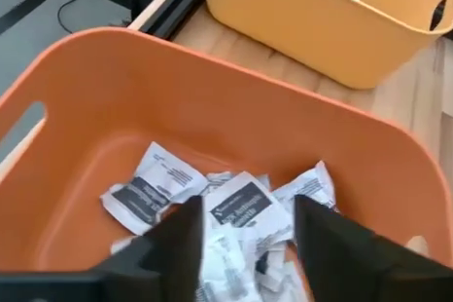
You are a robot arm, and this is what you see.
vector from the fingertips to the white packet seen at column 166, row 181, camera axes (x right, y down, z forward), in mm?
-45, -3, 90
